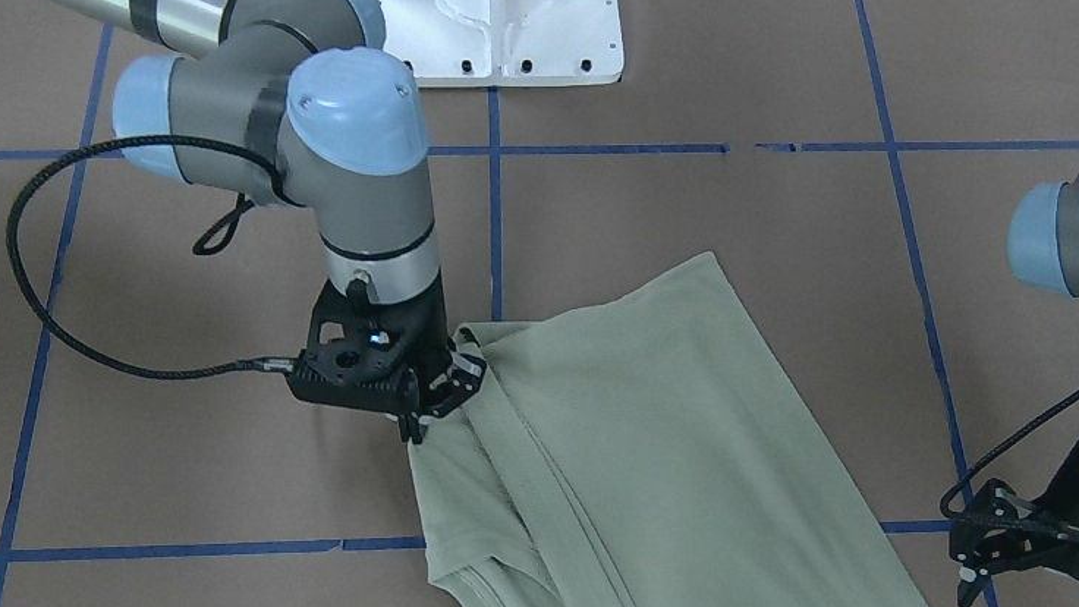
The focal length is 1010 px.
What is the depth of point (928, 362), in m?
0.925
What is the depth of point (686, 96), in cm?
104.2
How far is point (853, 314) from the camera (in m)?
0.939
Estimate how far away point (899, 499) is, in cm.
86.5
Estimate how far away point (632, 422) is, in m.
0.875
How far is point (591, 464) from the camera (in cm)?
85.3
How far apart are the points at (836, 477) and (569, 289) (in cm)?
29.3
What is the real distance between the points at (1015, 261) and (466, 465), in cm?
44.9
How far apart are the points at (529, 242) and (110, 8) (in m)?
0.399
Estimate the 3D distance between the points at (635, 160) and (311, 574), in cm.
50.5
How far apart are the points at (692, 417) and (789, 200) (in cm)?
27.1
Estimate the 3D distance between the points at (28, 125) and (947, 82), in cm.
92.9
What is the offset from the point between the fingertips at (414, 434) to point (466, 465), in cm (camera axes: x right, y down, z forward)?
4.3, 2.6, 1.0
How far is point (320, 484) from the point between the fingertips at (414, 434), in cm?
9.1
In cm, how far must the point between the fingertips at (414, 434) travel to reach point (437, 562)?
10.9
